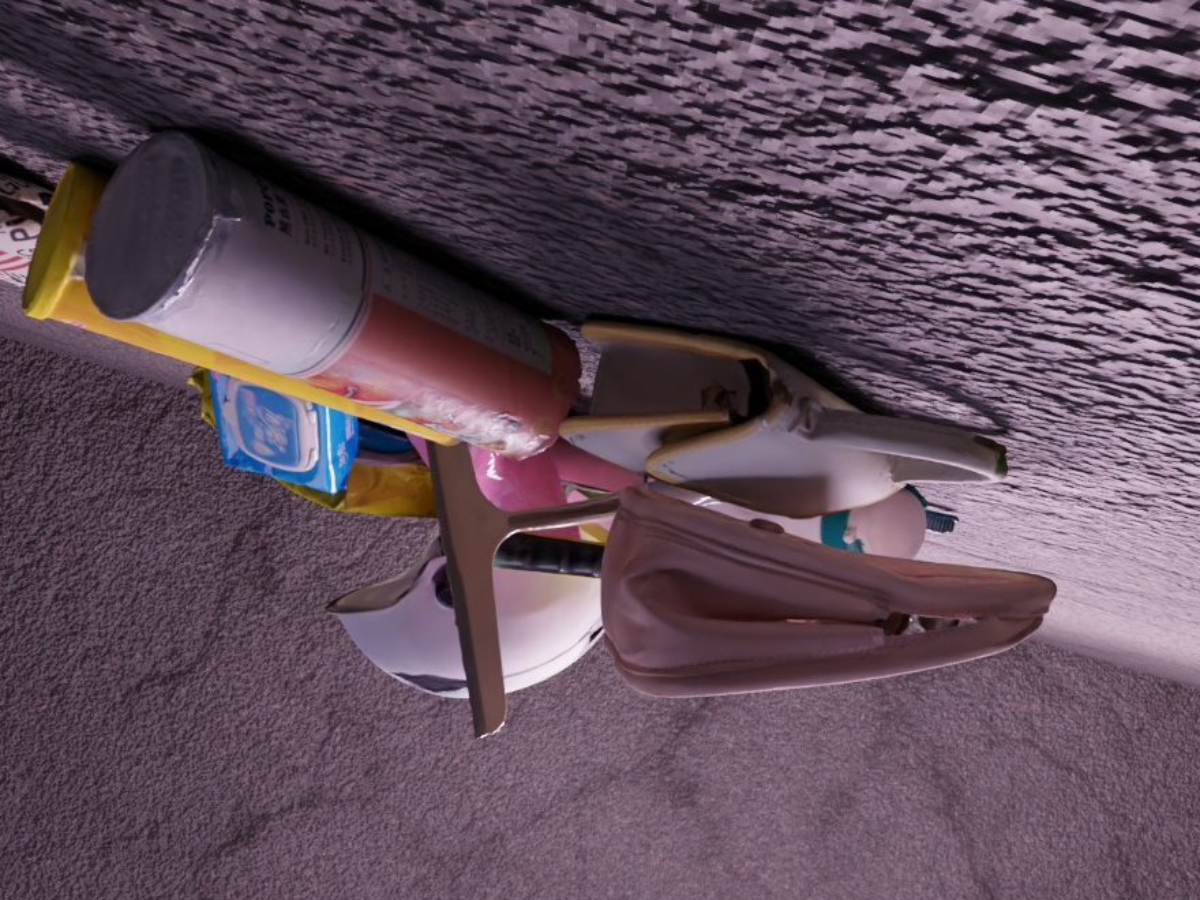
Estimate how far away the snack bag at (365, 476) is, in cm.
104.2
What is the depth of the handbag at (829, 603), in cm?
65.2
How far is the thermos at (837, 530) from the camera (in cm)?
85.9
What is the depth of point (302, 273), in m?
0.488
